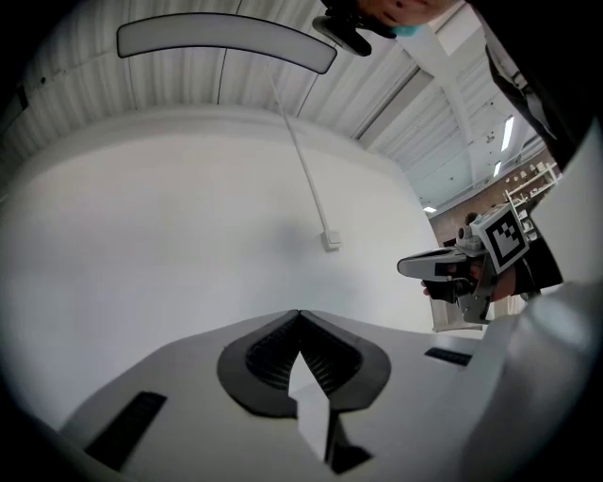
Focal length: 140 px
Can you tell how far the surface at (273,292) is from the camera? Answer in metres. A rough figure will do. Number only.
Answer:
0.50
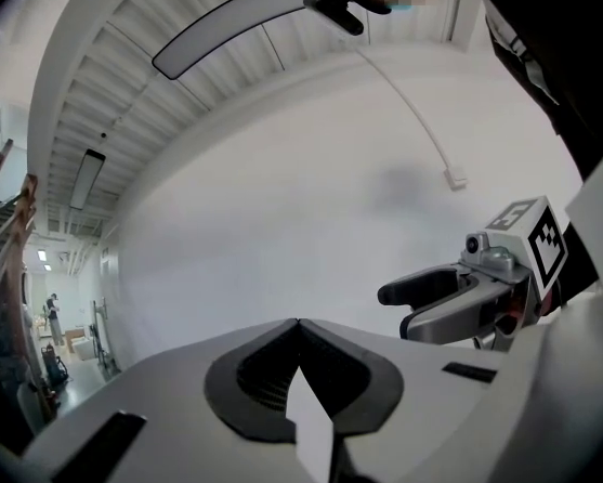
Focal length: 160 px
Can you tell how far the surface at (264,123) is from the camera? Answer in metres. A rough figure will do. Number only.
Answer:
0.87
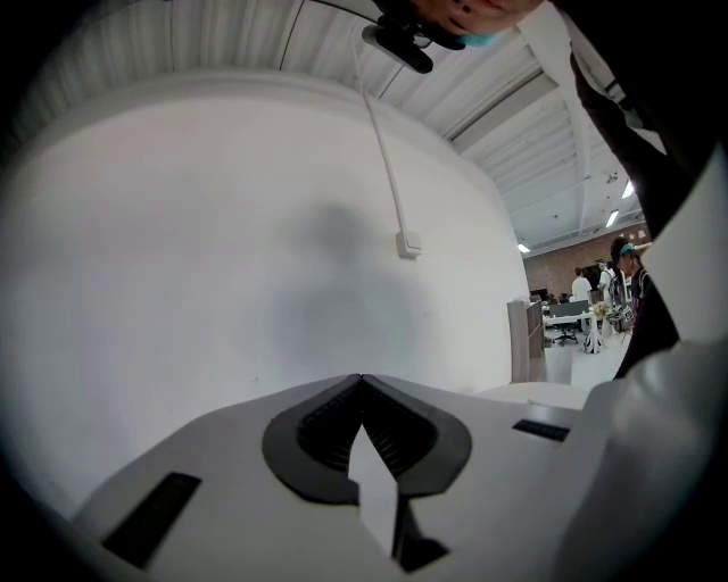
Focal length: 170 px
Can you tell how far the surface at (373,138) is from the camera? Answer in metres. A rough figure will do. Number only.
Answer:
0.69
